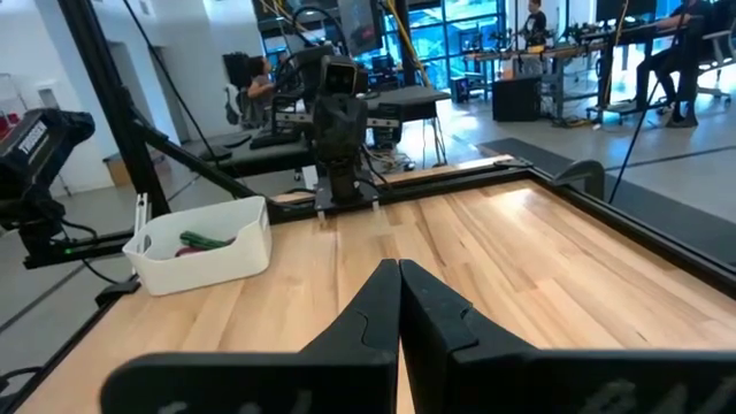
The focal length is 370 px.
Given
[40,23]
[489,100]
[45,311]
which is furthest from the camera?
[489,100]

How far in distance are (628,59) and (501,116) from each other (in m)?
1.41

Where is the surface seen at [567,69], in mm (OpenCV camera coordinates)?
(2483, -1725, 4532)

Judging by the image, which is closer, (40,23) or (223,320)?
(223,320)

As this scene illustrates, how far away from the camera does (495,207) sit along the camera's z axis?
638 mm

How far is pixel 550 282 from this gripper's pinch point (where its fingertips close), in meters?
0.39

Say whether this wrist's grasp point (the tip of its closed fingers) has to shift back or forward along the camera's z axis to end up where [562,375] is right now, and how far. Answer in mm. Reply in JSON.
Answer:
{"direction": "back", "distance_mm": 74}

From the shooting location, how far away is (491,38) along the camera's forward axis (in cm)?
477.4

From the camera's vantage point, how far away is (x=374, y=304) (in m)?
0.07

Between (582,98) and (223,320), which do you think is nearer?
(223,320)

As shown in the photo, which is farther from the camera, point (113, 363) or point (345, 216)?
point (345, 216)

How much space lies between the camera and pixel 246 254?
1.770 feet

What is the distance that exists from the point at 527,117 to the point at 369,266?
4760mm

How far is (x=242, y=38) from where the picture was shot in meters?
4.87

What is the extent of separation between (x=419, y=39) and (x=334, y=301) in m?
4.92

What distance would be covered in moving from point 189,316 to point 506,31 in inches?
207.79

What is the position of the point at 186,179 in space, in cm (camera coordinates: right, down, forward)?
(-168.9, -28.6, 351.3)

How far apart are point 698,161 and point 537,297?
3219mm

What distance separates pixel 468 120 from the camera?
16.386 ft

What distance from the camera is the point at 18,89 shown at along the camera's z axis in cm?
367.6

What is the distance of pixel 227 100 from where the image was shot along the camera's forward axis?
4.83 metres

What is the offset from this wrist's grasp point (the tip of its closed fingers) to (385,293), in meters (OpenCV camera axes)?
(-0.006, 0.000, -0.029)

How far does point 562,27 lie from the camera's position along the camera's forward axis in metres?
4.51

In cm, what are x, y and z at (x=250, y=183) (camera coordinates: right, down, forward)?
(-33.9, -7.9, 109.6)

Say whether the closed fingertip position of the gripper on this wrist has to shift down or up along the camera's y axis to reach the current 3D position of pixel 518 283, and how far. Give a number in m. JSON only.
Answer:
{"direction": "down", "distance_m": 0.068}

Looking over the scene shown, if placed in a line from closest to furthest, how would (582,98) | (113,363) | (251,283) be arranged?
(113,363) → (251,283) → (582,98)

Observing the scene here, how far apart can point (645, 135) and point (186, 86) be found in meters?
5.29
